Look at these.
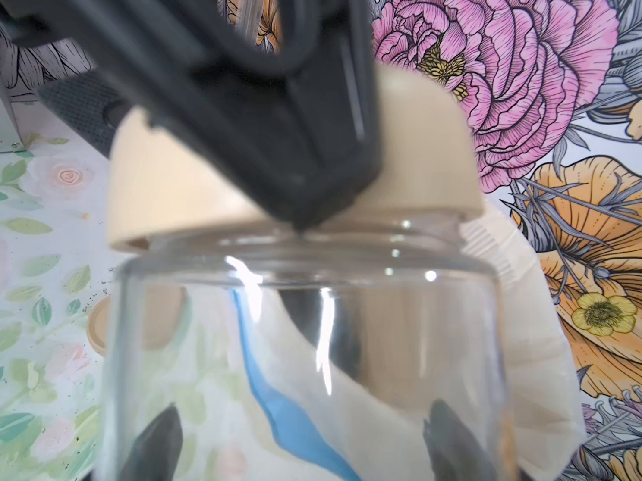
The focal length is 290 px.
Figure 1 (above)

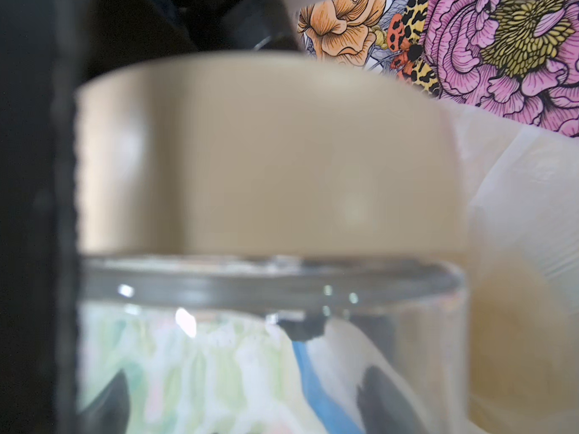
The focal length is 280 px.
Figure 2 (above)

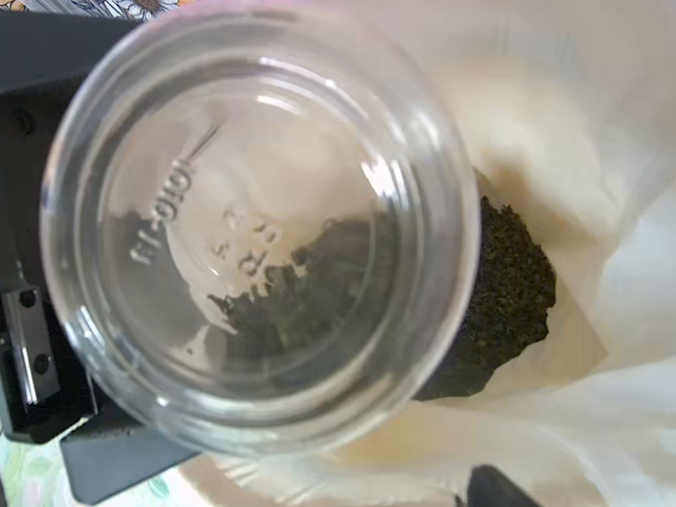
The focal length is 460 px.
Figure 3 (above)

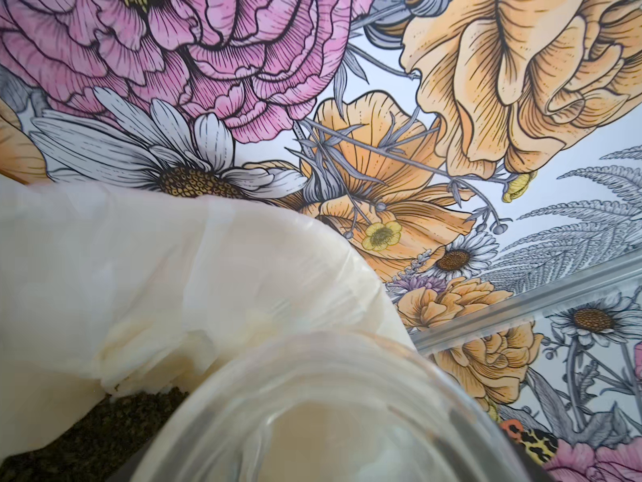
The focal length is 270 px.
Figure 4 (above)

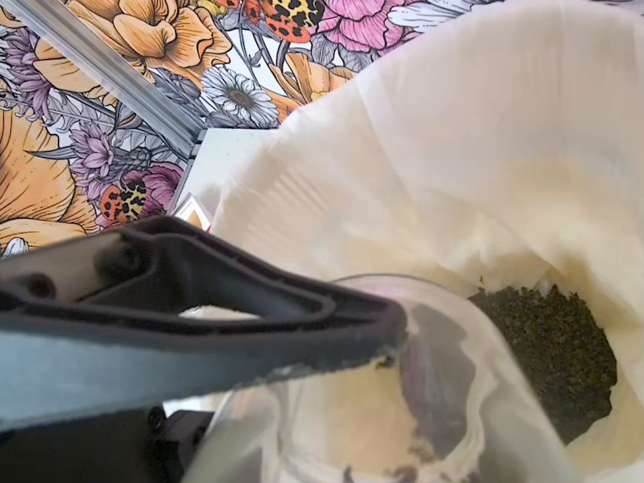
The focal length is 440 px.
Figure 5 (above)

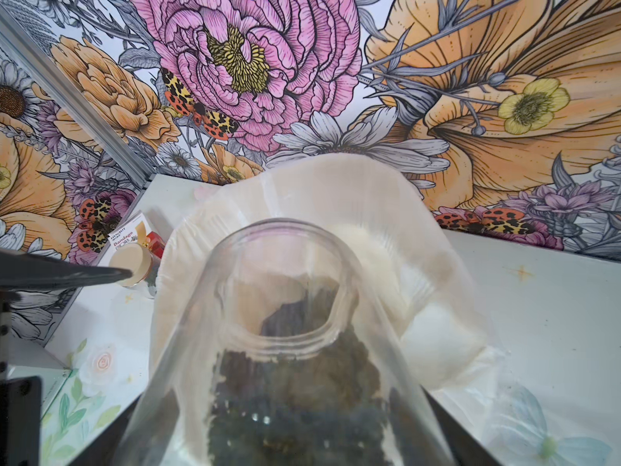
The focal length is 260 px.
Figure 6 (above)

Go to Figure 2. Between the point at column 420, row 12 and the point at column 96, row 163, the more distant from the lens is the point at column 420, row 12.
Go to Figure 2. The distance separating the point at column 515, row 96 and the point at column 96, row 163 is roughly 52.6cm.
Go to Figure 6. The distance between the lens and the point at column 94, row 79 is 49.6cm.
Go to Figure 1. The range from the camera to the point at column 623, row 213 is 36.9cm.
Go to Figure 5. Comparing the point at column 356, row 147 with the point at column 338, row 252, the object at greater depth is the point at column 338, row 252.
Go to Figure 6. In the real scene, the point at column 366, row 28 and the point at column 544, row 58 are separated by 18.1cm, point to point.
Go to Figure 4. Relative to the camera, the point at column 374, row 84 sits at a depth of 26.6cm.
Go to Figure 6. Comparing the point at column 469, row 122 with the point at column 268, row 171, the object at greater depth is the point at column 469, row 122.
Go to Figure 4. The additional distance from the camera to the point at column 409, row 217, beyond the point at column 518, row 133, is 8.7cm.
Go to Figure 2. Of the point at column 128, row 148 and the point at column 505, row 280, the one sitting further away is the point at column 505, row 280.
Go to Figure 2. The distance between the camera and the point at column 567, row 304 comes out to 29.4cm.
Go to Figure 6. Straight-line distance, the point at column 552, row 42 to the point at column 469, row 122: 9.7cm.
